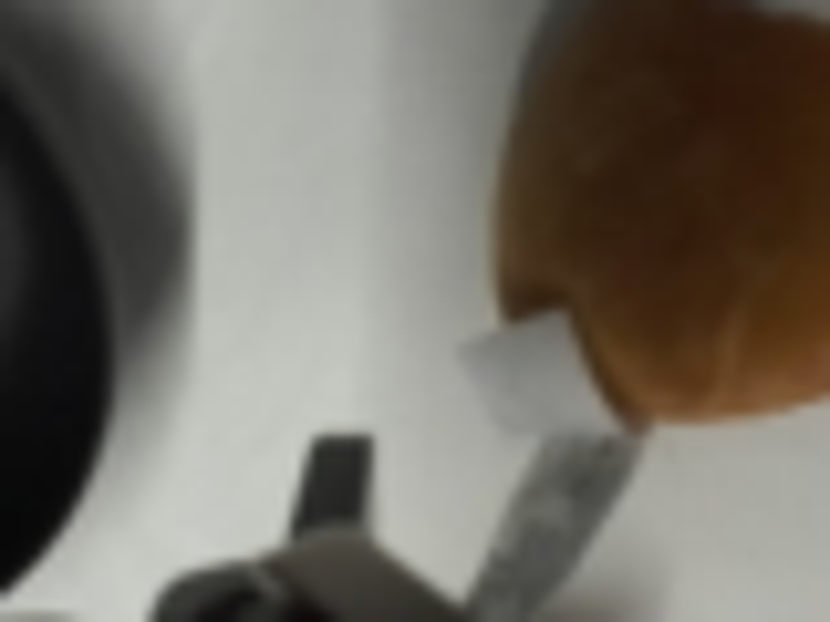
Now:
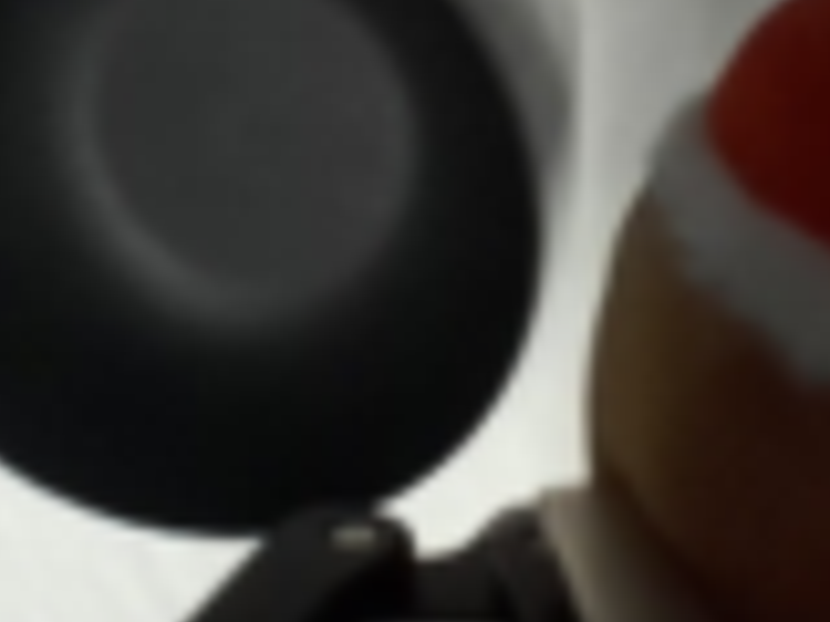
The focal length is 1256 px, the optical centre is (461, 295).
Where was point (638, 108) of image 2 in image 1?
[256, 234]
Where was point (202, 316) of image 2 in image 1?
out of view
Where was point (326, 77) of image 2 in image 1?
out of view
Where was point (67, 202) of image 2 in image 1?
out of view
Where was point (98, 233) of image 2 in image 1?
out of view
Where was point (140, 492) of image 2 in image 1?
out of view
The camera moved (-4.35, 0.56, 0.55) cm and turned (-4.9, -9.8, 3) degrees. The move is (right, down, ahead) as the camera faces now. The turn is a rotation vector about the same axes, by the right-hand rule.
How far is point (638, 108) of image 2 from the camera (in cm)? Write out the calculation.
In image 1: (256, 234)
Lens distortion: small
With the camera's turn undone = (256, 234) rotated by (4.9, 9.8, -3) degrees = (466, 132)
Disparity in x = 466 − 638 = -172 px
Pixels from centre = 466 − 461 = 5 px
Depth = (focal length × move right − pixels from centre × move ahead) / disparity = (1256 × (-4.35) − 5 × 0.55) / (-172) = (-5463.6 − 2.75) / (-172) = -5466.35 / (-172) = 31.8 cm
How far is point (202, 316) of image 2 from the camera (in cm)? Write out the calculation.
In image 1: out of view, so can't triangulate
Depth by eye ≈ 35.3 cm
